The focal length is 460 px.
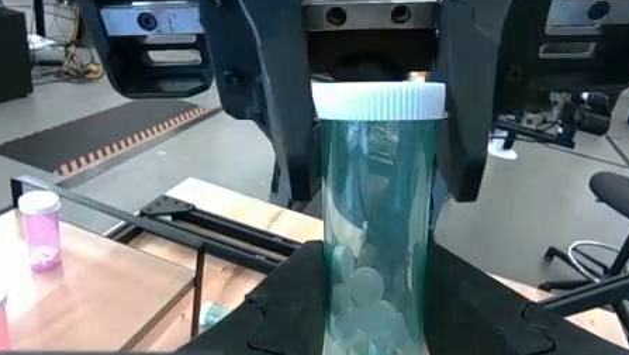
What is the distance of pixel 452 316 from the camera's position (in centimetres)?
7.9

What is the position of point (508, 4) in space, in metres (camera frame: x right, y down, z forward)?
(0.045, -0.040, 0.104)

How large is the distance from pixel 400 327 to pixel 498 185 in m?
3.333

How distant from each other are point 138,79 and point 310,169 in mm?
82

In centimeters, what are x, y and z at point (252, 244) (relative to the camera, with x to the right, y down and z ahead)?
(-9.4, 10.3, 70.5)

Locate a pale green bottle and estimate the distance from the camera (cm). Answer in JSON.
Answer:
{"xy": [375, 233], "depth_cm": 9.4}

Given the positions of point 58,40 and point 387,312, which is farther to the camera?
point 58,40

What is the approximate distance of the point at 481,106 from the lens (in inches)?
4.20

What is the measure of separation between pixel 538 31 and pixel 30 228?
0.391 meters

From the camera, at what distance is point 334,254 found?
9.9cm

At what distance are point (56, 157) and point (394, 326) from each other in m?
2.958

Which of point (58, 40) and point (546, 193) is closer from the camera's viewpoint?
point (546, 193)

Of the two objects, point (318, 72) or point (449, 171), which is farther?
point (318, 72)

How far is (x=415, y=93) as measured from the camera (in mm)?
91

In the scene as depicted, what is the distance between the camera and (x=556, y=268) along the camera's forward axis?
230.4cm

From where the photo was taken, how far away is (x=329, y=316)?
0.101 meters

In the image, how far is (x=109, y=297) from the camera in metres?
0.363

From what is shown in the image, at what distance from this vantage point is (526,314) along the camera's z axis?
0.068 metres
